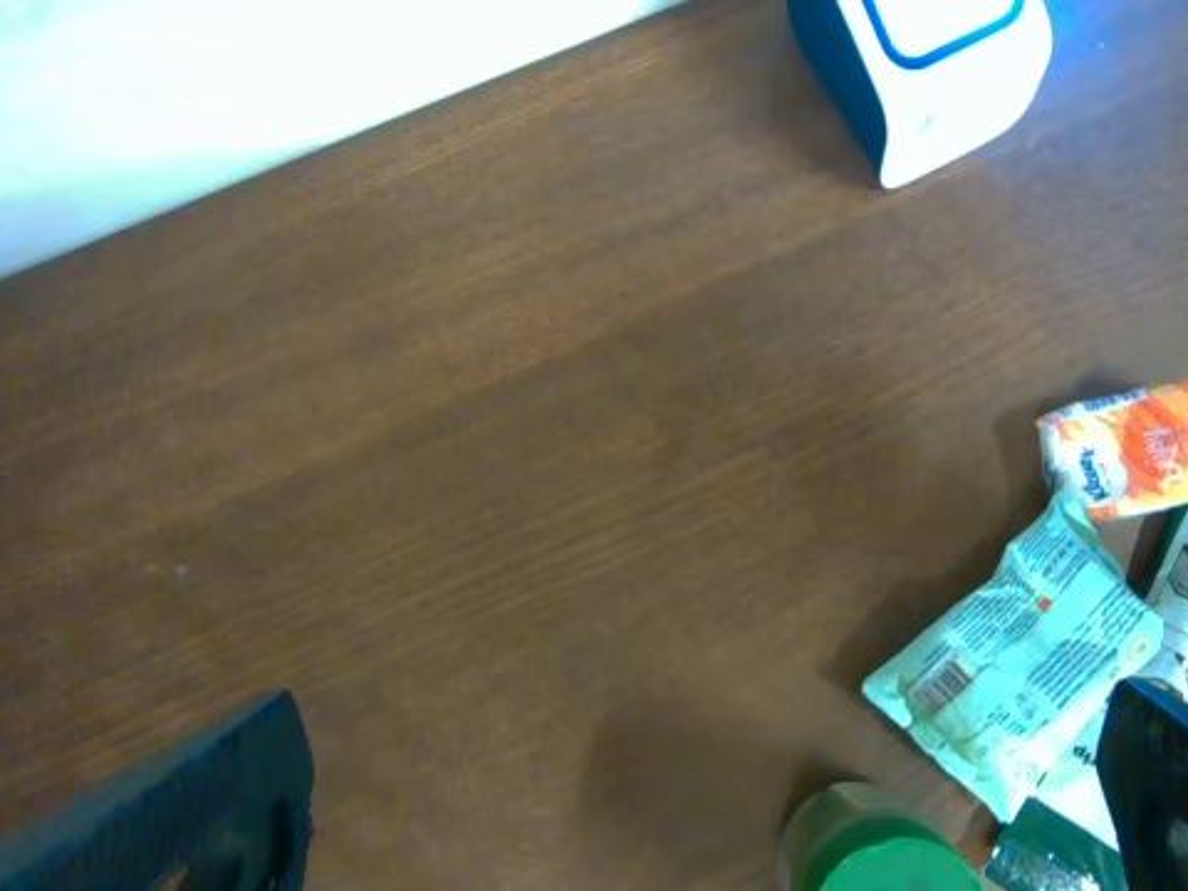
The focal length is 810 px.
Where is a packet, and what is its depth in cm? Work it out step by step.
Location: (1139, 454)
Endpoints: (1124, 395), (1150, 511)
Span in the image = √((1150 - 1124)² + (511 - 395)²) = 119 px
Physical span ≈ 5.5 cm
Distance = focal length · physical span / span in the image = 810 · 5.5 / 119 = 37.4 cm
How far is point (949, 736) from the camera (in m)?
0.341
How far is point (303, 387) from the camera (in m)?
0.385
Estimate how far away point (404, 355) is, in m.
0.389
